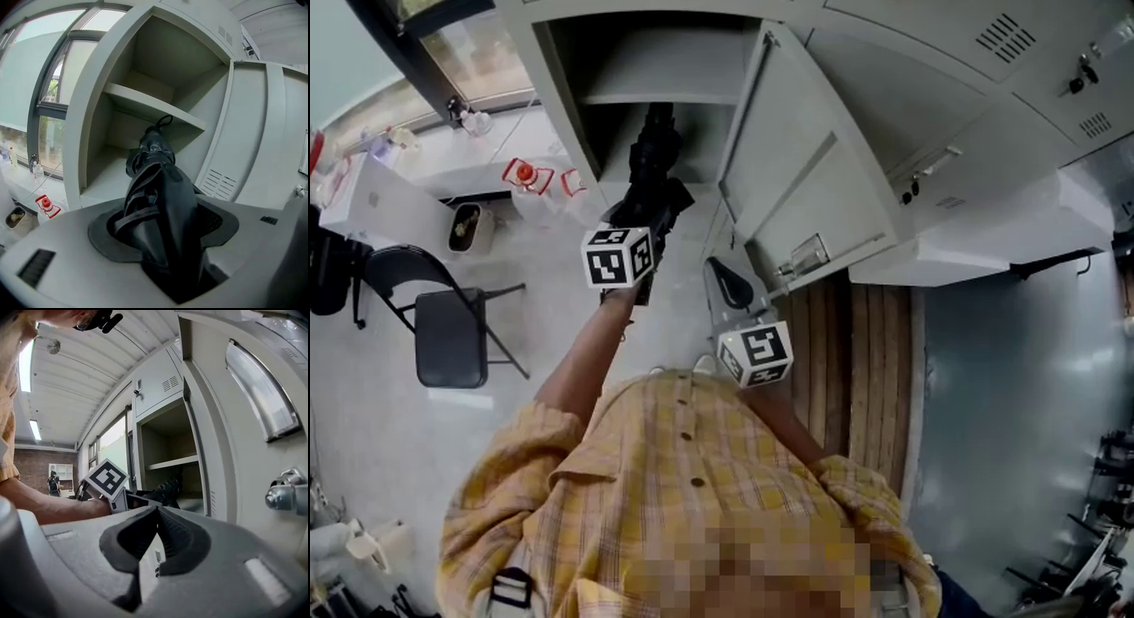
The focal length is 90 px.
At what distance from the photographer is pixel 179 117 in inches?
7.48

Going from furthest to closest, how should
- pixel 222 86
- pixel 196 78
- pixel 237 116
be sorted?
pixel 196 78 → pixel 222 86 → pixel 237 116

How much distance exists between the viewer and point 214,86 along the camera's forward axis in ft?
0.687

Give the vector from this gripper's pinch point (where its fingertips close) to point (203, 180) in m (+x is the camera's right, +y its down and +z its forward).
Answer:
(0.106, 0.015, 0.096)

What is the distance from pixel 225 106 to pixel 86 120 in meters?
0.278

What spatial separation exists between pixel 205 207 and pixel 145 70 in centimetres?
59.0

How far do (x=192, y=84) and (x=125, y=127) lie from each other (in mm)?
410

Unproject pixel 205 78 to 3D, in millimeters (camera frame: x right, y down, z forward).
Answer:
(185, -281, 243)

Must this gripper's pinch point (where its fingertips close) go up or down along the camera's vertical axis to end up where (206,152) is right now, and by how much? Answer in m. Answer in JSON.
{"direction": "up", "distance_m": 0.057}

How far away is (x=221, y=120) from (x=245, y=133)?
6.1cm

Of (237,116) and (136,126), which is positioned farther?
(136,126)

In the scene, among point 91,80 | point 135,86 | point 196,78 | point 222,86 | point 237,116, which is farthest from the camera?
point 135,86

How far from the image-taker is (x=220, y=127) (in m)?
0.171

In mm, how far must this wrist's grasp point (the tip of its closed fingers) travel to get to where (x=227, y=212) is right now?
69

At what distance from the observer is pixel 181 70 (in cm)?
28.2

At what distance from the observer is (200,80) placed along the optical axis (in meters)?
0.273

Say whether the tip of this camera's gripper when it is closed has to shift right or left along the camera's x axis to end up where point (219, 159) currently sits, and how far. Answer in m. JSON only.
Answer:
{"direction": "right", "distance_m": 0.134}

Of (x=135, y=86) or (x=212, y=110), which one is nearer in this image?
(x=212, y=110)

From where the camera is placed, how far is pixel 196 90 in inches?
11.56

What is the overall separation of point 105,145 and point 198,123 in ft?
1.484

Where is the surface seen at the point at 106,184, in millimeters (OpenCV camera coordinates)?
(-114, 72, 202)

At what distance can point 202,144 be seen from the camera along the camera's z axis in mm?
233

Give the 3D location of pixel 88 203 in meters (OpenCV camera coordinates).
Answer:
(-0.132, 0.099, 0.150)

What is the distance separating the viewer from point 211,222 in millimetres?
62

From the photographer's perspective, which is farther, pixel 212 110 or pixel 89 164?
pixel 89 164

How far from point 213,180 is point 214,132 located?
0.123 meters

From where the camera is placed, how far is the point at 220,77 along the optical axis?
0.181 metres
